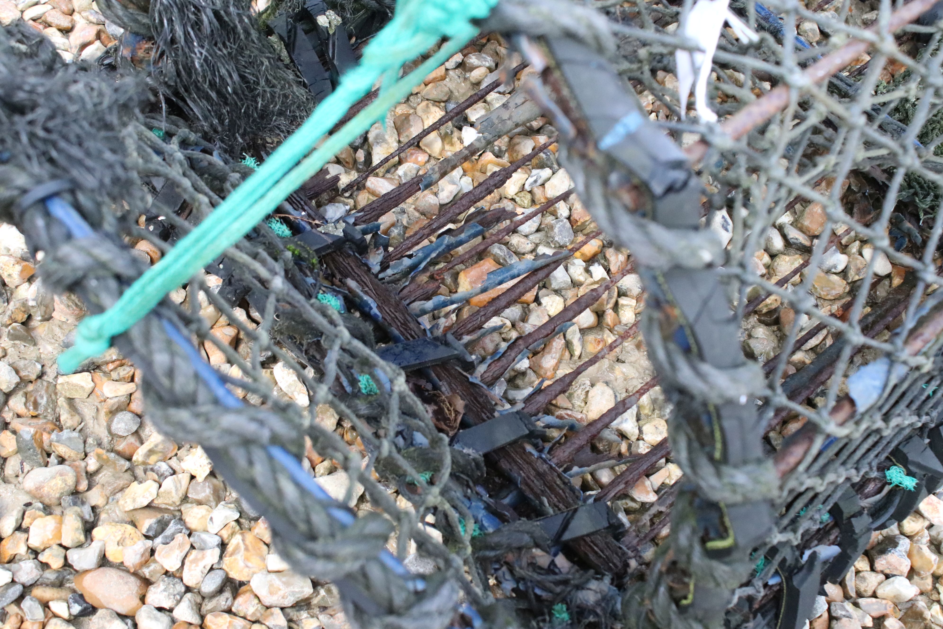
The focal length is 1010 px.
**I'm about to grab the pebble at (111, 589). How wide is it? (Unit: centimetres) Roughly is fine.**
3 cm.

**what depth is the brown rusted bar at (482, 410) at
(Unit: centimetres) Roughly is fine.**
72 cm.

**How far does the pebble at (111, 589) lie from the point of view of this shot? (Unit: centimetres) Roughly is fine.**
69 cm.

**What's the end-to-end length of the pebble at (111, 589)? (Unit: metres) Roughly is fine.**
0.05 m.

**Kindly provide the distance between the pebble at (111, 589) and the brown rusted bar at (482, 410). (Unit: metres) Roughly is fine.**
0.28 m.

